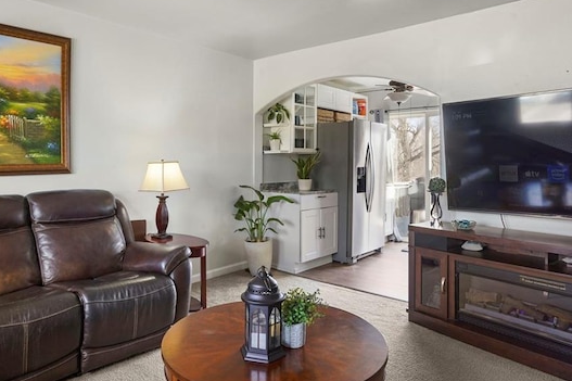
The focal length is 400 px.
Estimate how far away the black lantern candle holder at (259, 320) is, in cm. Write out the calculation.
Edges: (263, 266), (262, 362)
Physical span ~ 38.1 cm
Span in the image = sqrt((263 - 262)**2 + (362 - 266)**2) = 96 px
Distance from the camera = focal length * physical span / span in the image = 400 * 38.1 / 96 = 158.8 cm
